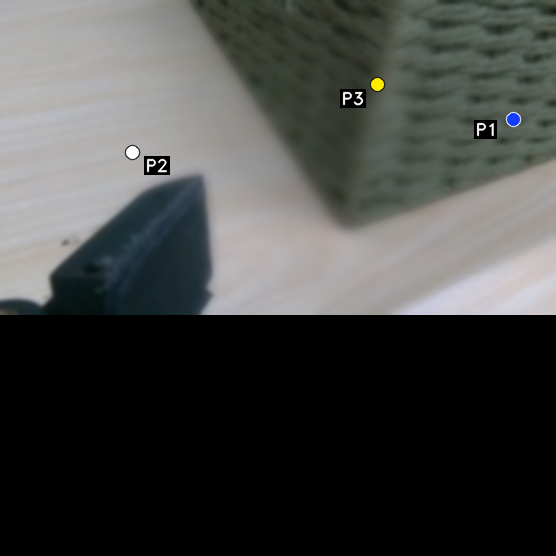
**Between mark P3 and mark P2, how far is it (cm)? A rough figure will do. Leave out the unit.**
14

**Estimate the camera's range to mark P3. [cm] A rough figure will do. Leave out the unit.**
17

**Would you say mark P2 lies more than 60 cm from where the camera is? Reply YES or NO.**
NO

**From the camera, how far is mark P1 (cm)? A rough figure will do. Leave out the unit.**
22

